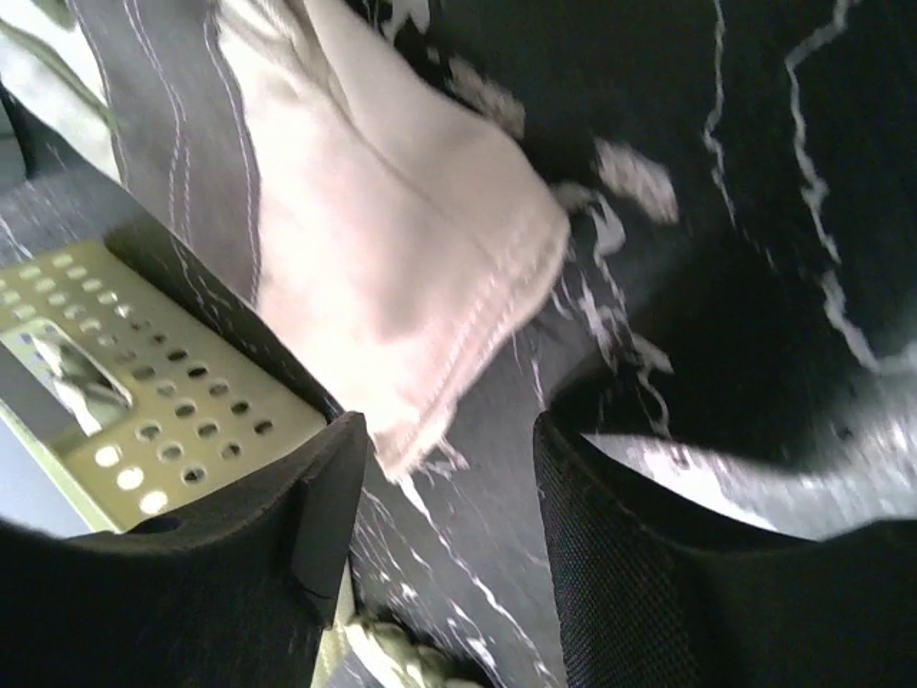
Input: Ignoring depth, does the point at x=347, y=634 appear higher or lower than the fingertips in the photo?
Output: lower
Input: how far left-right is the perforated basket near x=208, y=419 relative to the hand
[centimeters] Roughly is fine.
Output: left 10
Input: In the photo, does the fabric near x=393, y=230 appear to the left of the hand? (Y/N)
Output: Y
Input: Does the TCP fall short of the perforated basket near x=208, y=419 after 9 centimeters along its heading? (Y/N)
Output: N
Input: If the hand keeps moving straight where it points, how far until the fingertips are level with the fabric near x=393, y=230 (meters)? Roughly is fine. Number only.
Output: 0.03
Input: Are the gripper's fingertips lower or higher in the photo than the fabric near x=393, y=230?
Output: lower
